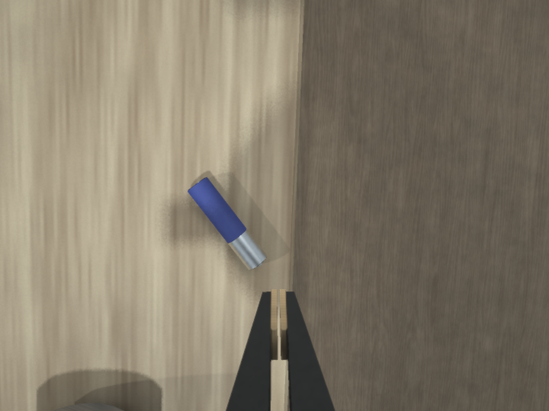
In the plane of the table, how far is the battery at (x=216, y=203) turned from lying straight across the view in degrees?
53 degrees
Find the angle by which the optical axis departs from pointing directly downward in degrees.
7 degrees
